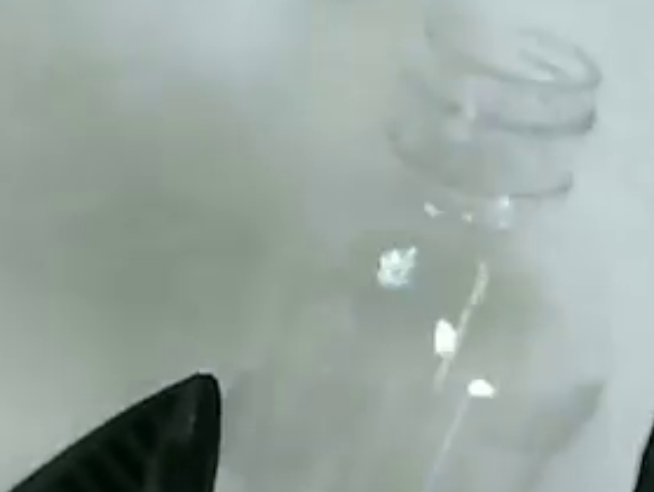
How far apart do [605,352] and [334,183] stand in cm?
4.8

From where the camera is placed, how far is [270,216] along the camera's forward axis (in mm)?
149

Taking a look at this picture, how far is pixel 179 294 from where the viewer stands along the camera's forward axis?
15.5 cm

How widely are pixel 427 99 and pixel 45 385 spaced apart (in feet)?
0.240

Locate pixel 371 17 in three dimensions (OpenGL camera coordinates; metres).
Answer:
(0.006, 0.029, -0.137)

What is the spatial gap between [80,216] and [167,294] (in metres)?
0.017

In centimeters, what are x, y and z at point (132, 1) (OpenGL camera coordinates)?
(-2.5, 3.1, -13.7)

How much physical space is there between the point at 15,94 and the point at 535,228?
0.073 meters

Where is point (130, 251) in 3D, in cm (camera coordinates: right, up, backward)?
(-2.8, -0.1, -15.2)

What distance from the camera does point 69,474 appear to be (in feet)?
0.367

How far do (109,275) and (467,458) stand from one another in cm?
6.3

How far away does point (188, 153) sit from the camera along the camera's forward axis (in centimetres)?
14.5

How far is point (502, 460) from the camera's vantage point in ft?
0.543

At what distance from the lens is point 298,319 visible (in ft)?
0.514

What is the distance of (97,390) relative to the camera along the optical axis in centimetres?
16.3

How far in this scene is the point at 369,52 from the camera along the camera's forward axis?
5.46 inches

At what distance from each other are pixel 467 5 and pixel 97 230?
60 millimetres

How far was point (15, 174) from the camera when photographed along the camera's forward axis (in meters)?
0.147
